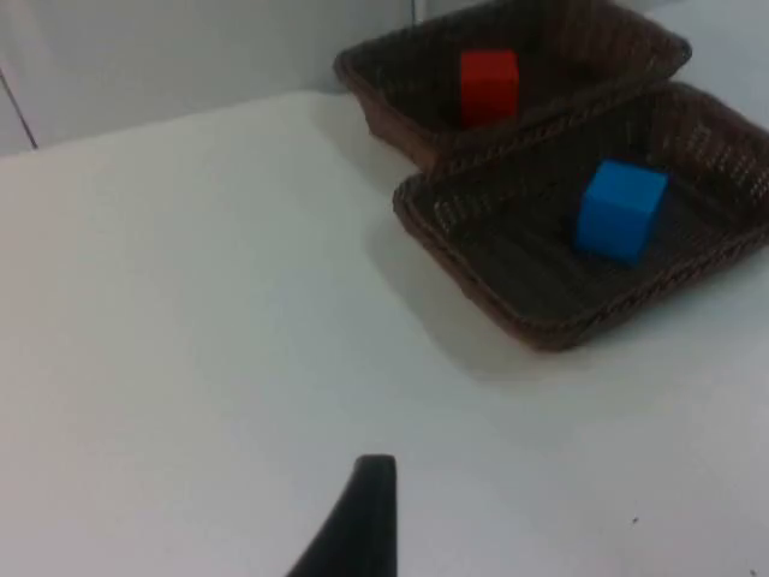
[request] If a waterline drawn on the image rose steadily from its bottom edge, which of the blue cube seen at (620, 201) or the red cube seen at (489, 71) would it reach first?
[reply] The blue cube
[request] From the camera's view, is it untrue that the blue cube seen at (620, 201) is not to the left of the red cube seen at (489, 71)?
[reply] No
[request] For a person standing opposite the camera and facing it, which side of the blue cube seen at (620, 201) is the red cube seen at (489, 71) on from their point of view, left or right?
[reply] Right
